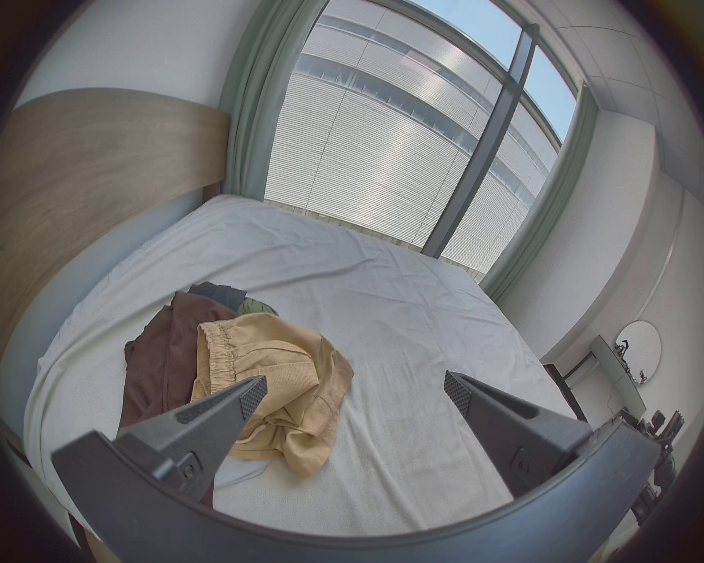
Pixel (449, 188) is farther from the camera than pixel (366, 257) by 34 cm.
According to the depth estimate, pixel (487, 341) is 73 cm from the camera.
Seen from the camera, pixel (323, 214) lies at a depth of 127 cm.
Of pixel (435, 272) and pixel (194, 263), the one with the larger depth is pixel (435, 272).
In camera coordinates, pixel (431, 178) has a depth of 123 cm.
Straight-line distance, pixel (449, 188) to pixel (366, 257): 98 cm.
